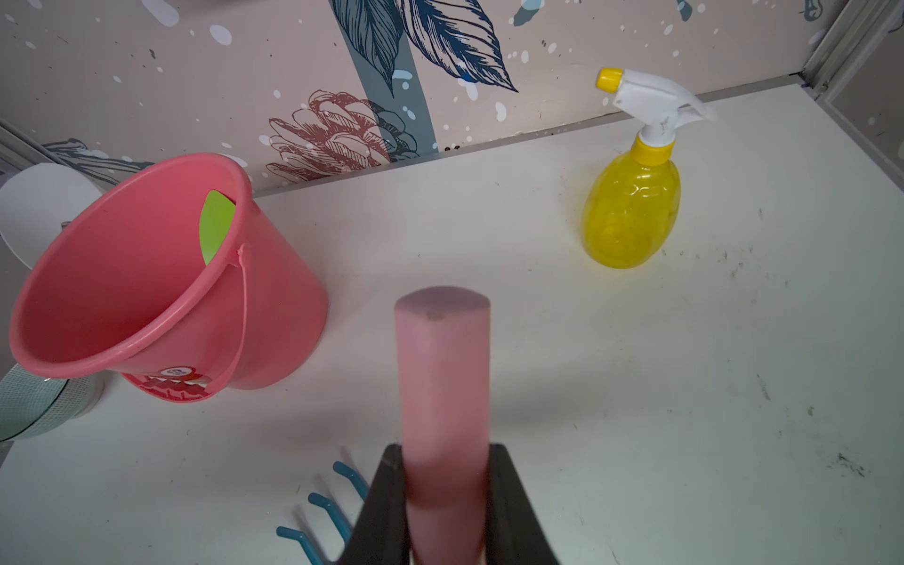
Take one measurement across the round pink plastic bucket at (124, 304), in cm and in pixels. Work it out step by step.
Real span ≈ 21.7 cm
Edges: (90, 206), (217, 392)
Span in pixels = √((217 - 90)² + (392 - 206)²) = 225 px
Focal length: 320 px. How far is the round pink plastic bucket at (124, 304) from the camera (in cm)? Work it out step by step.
Distance = focal length · real span / span in pixels = 320 · 21.7 / 225 = 30.9 cm
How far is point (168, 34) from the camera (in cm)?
41.0
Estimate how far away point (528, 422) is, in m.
0.312
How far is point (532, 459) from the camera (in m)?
0.297
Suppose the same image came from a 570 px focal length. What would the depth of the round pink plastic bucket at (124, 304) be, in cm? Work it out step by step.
Distance = focal length · real span / span in pixels = 570 · 21.7 / 225 = 55.0 cm
